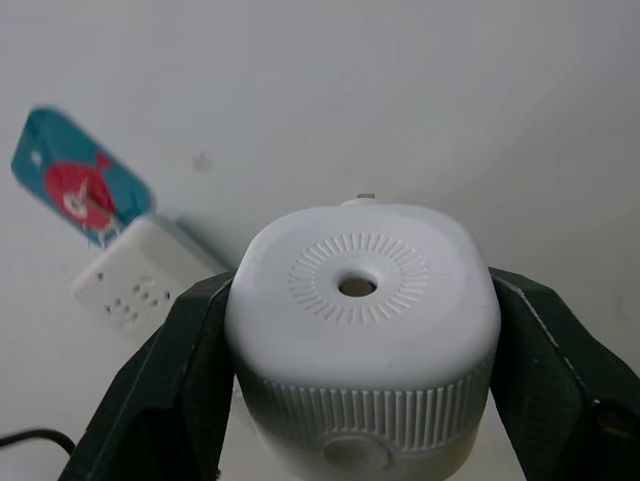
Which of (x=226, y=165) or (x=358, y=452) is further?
(x=226, y=165)

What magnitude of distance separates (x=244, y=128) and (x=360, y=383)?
6.31 inches

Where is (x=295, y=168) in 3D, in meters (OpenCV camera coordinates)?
(-0.012, -0.036, 0.204)

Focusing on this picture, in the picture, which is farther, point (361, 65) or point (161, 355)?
point (361, 65)

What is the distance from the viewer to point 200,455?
65 mm

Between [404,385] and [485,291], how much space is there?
0.025 m

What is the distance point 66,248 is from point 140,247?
10.4 cm

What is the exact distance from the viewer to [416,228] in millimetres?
97

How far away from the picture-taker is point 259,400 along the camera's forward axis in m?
0.077

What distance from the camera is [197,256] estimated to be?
22.1cm

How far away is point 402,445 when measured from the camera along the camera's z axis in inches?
2.91

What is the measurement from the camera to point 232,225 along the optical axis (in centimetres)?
23.6

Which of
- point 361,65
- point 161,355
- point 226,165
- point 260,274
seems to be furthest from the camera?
point 226,165

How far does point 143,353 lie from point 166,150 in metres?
0.178

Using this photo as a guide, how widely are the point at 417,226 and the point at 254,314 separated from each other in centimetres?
4.4

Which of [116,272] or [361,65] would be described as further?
[116,272]

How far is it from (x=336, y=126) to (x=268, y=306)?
125 millimetres

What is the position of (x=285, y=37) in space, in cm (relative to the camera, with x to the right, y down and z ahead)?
(-1.5, -8.6, 17.0)

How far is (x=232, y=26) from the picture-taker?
17.4 centimetres

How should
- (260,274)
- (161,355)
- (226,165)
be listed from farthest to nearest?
1. (226,165)
2. (260,274)
3. (161,355)

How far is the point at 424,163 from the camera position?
0.183 metres

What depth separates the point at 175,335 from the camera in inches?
2.69

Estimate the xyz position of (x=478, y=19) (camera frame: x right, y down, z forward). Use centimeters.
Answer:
(5.9, -8.1, 14.7)
